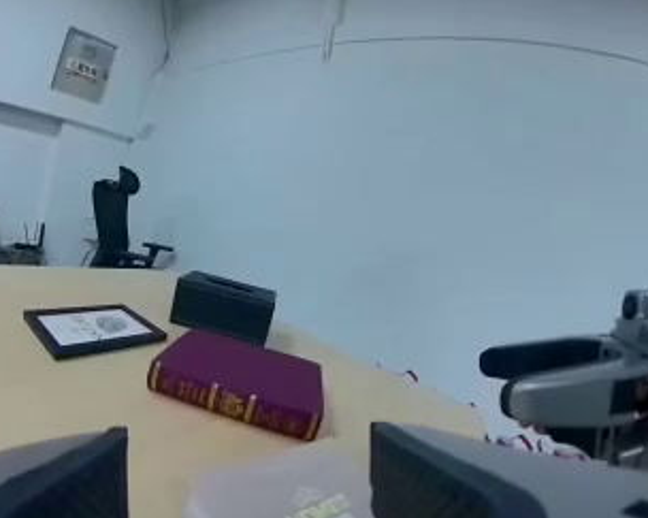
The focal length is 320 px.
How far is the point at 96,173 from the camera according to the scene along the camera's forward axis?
90.25 inches

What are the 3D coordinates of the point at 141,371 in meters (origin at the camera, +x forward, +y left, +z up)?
(0.383, 0.249, -0.160)

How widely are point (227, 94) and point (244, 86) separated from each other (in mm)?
155

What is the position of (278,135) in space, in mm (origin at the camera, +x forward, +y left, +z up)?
(1888, 261, 761)

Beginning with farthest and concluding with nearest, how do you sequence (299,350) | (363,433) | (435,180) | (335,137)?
1. (335,137)
2. (435,180)
3. (299,350)
4. (363,433)

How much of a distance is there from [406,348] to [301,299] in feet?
2.010

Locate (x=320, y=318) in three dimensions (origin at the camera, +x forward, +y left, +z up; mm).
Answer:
(1724, 13, -322)

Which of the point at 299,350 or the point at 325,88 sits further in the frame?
the point at 325,88

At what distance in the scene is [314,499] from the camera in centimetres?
22.8

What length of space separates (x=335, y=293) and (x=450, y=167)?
2.737ft

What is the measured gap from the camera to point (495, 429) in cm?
131.4

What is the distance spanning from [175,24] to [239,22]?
0.925 metres

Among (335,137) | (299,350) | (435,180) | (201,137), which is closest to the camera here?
(299,350)

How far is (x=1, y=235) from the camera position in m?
1.696

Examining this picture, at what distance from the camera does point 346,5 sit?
67.91 inches

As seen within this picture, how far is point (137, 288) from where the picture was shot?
724 mm

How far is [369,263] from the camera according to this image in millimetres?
1628

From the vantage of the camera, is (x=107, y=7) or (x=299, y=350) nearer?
(x=299, y=350)

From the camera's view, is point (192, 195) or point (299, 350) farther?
point (192, 195)

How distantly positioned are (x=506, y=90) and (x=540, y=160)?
36.3cm

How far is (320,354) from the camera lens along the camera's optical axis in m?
0.680

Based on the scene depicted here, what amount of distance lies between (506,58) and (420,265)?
1.081 metres

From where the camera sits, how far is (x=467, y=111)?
1.444 meters
